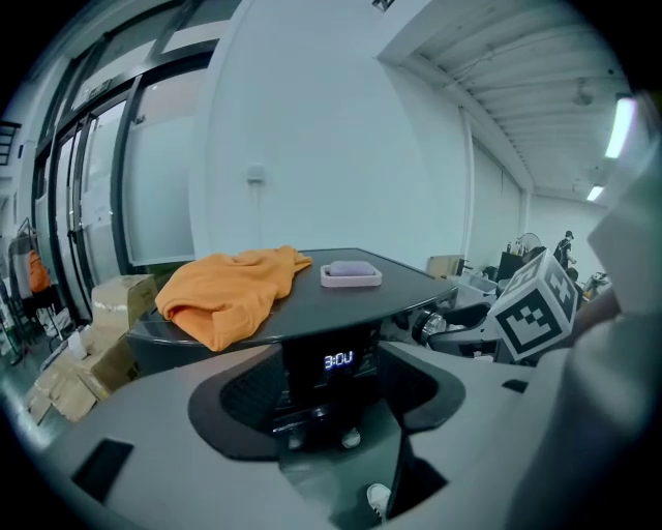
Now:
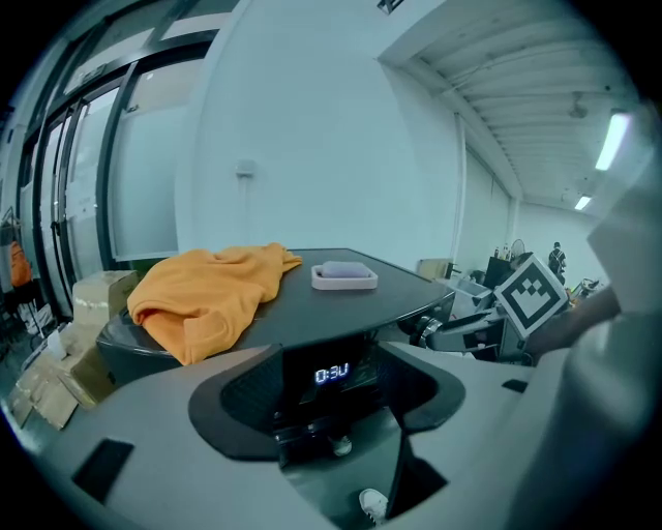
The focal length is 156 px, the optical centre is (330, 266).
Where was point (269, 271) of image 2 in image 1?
[282, 271]
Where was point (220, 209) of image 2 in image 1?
[233, 214]
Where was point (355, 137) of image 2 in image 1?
[360, 138]
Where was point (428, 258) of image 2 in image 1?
[439, 255]
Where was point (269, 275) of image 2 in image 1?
[282, 275]
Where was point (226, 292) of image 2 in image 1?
[245, 290]
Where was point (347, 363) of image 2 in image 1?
[351, 351]
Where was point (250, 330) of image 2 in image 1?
[267, 322]
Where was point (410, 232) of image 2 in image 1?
[419, 229]
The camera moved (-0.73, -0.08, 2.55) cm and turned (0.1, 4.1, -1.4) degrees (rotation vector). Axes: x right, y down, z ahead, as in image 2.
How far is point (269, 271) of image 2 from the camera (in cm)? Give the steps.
Same point in image 1: (282, 271)
Lens distortion: small
Without the rotation = (282, 271) rotated by (-0.1, -4.1, 1.4) degrees = (269, 270)
Disparity in y = 270 − 271 = -1 px, too small to triangulate
Depth by eye ≈ 24.4 cm
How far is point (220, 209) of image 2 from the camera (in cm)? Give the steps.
Same point in image 1: (233, 214)
Lens distortion: too large to triangulate
Depth by eye ≈ 69.3 cm
